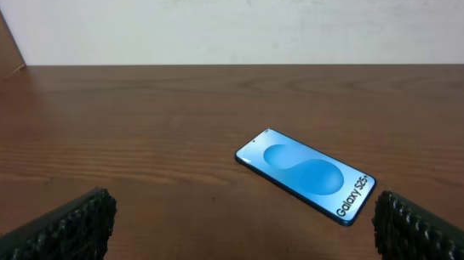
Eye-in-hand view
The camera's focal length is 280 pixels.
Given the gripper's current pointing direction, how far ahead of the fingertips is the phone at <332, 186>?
0.164 meters

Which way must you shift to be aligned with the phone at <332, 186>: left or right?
right

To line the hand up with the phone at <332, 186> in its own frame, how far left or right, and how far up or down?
0.095 meters right, 0.140 meters down

